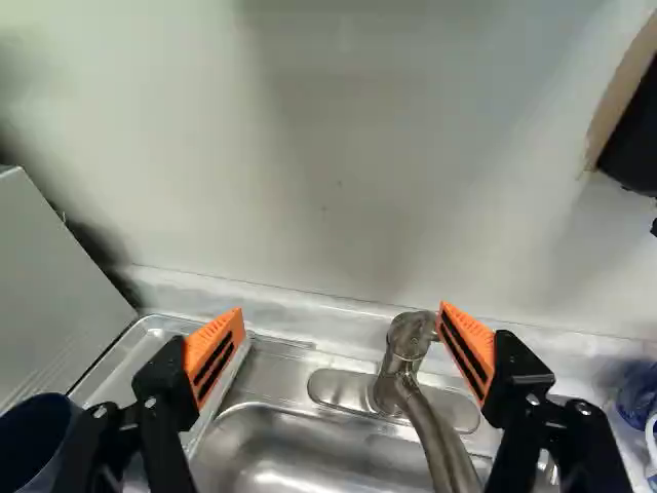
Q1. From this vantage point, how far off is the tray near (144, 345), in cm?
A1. Approximately 45.9 centimetres

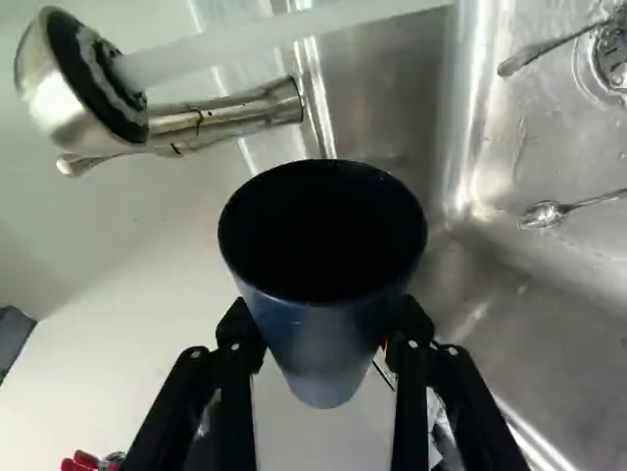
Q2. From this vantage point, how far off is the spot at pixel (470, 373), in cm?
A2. Approximately 10.8 centimetres

